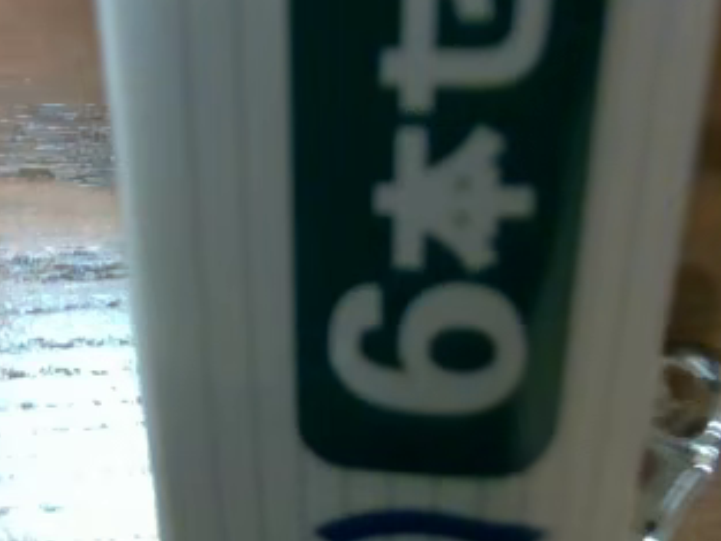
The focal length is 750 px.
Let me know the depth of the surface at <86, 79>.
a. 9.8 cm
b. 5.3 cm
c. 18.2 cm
a. 9.8 cm

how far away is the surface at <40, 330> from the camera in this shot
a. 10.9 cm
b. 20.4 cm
a. 10.9 cm

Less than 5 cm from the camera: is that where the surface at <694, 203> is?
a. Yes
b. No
b. No

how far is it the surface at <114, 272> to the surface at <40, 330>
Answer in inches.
0.6 in

